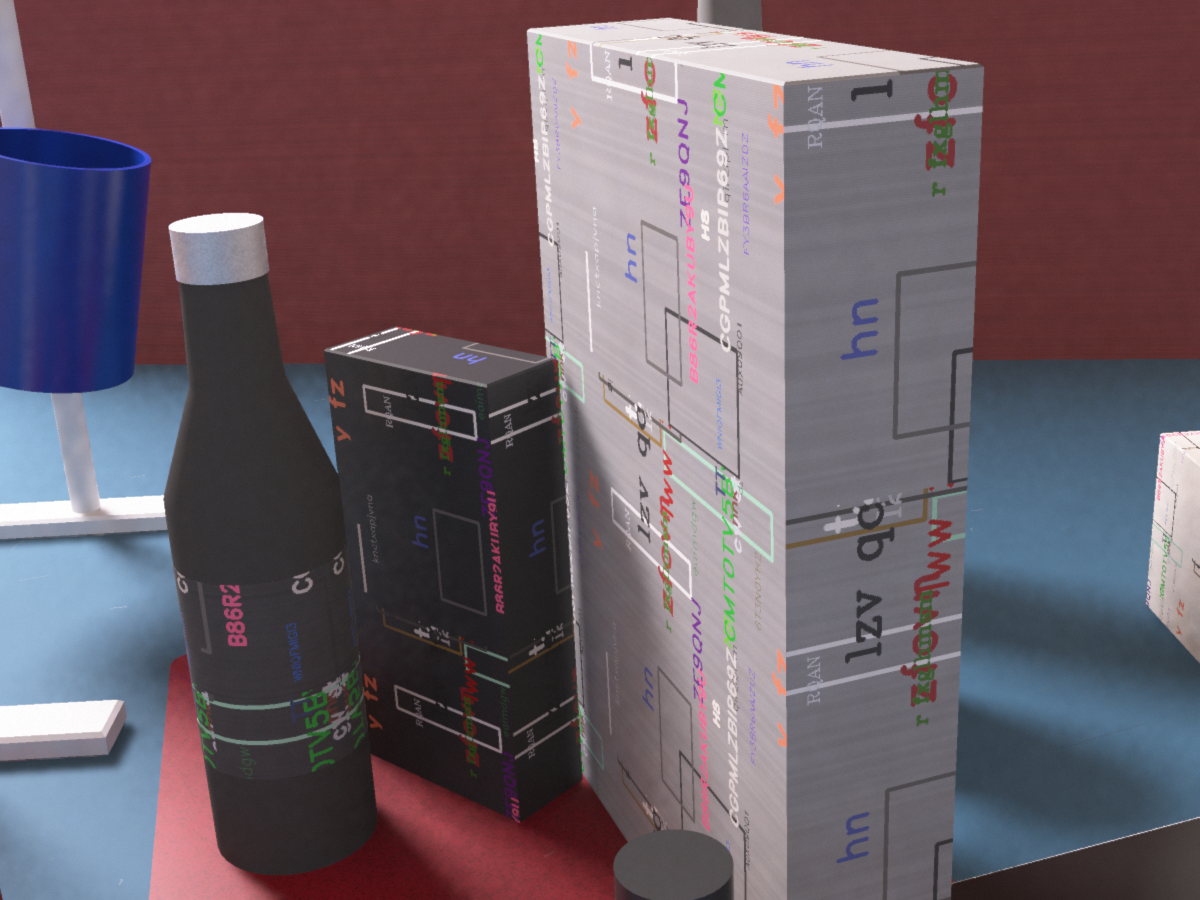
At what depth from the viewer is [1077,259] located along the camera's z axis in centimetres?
105.7

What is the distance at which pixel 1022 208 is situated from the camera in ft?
3.44

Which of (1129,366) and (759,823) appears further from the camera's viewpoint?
(1129,366)

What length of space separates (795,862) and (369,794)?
0.669 feet

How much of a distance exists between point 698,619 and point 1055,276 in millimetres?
703

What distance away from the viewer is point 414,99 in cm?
108.0

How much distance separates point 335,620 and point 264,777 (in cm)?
6.1

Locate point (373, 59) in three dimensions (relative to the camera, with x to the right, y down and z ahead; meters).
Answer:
(-0.161, -0.277, 1.074)

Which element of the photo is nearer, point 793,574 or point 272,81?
point 793,574

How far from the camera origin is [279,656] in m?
0.52

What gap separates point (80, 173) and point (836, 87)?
18.01 inches

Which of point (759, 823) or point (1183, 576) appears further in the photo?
point (1183, 576)

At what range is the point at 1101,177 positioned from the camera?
3.397 feet

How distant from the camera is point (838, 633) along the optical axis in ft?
1.29

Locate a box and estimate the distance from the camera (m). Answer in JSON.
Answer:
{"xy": [460, 562], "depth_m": 0.544}

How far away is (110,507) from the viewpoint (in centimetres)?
86.5

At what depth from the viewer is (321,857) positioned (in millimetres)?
546

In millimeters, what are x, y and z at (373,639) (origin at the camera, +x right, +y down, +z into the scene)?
(-89, 74, 593)
